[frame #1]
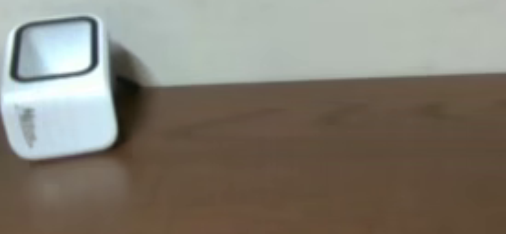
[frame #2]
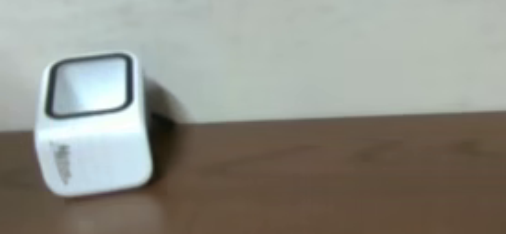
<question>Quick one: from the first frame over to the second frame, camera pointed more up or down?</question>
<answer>up</answer>
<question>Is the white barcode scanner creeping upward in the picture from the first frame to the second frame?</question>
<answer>no</answer>
